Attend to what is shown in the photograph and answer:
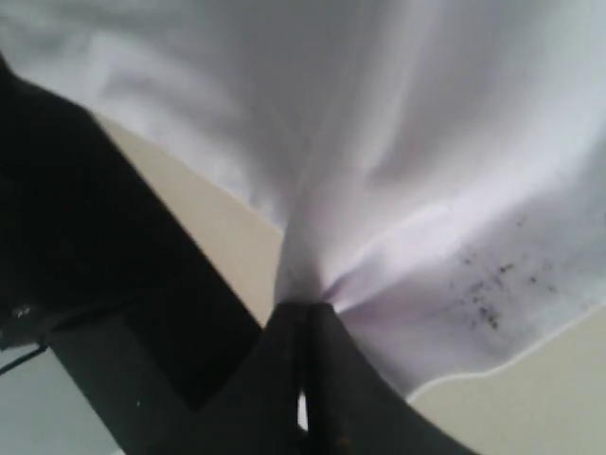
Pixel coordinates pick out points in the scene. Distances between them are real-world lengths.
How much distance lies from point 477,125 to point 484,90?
0.011 meters

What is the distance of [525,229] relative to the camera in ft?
0.508

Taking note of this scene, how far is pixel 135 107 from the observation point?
0.199m

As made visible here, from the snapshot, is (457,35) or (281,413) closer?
(281,413)

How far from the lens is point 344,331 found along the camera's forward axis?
0.100 metres

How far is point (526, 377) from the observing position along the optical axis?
18.4cm

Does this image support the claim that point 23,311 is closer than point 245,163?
No

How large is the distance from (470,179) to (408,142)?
0.076ft

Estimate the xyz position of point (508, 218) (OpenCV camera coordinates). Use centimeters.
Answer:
(6.8, 0.3, 15.5)

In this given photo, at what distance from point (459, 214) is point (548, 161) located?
0.101 ft

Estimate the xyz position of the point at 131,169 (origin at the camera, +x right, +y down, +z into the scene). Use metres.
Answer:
(-0.085, -0.020, 0.235)

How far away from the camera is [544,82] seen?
0.138m

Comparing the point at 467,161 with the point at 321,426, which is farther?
the point at 467,161

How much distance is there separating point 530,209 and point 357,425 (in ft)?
0.368

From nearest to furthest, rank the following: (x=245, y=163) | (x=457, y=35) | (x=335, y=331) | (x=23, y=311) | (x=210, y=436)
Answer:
(x=210, y=436) < (x=335, y=331) < (x=457, y=35) < (x=245, y=163) < (x=23, y=311)

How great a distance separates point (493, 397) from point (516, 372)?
0.64 inches

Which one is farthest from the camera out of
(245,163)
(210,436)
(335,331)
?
(245,163)

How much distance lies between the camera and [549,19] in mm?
133

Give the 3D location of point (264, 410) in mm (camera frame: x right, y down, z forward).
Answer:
(-6, 30, 71)

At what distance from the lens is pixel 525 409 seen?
18.8 cm

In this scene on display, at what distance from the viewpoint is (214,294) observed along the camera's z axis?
23.8 centimetres

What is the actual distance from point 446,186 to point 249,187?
8.2 cm

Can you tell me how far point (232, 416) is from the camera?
0.070m
